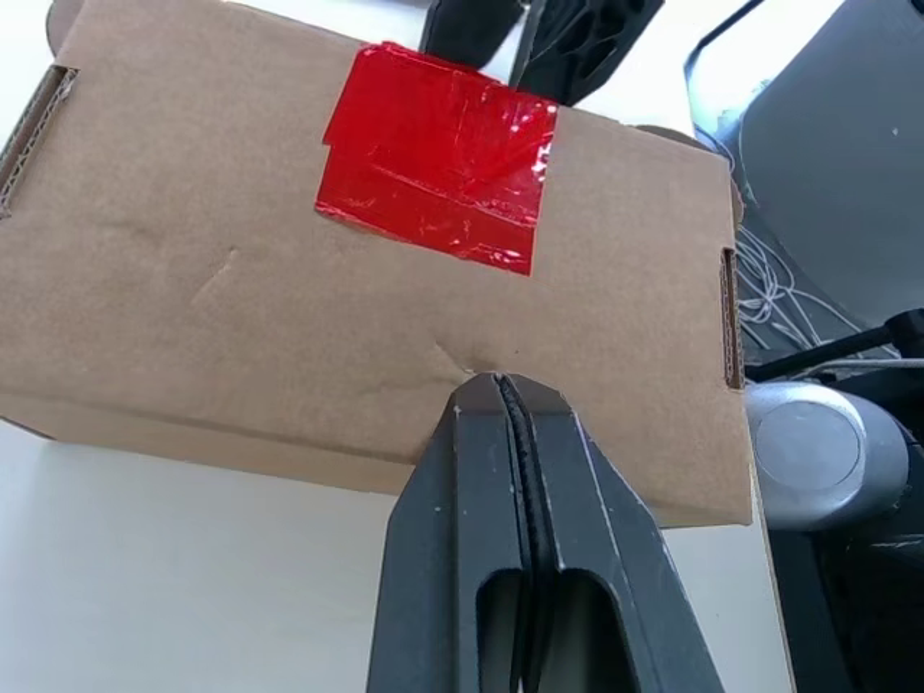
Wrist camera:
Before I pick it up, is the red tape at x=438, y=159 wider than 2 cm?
yes
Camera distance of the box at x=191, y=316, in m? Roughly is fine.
0.10 m
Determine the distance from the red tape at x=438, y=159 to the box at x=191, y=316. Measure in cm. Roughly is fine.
6 cm
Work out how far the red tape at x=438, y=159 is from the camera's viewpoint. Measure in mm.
127 mm
